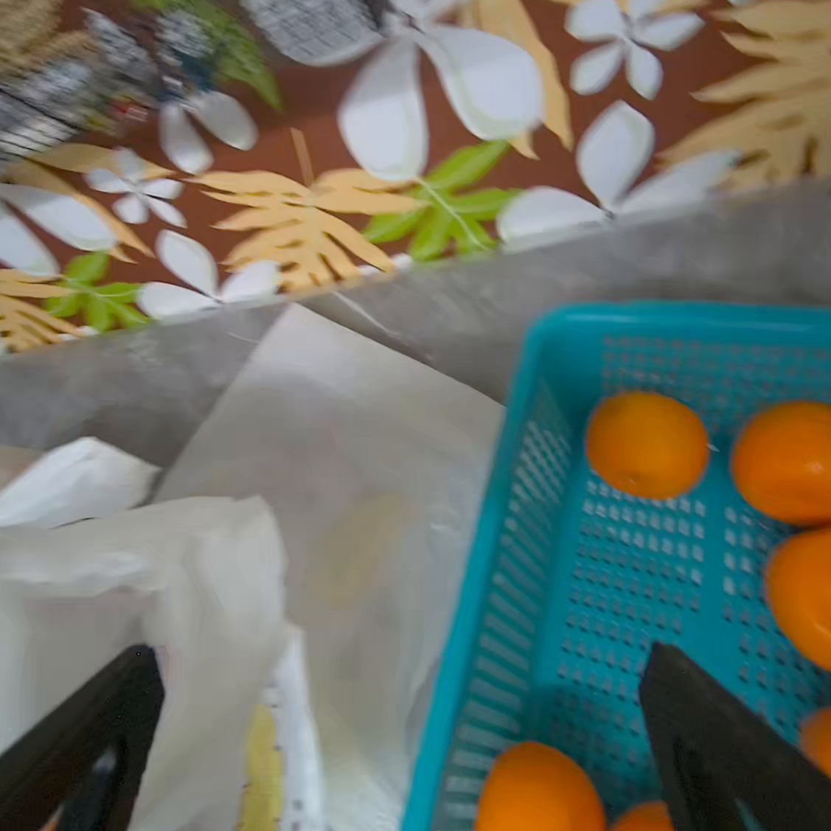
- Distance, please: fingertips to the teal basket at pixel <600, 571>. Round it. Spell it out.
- thirty centimetres
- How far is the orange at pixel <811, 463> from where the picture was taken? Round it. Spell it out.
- twenty-nine centimetres
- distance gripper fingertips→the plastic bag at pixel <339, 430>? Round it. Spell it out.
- thirty-seven centimetres
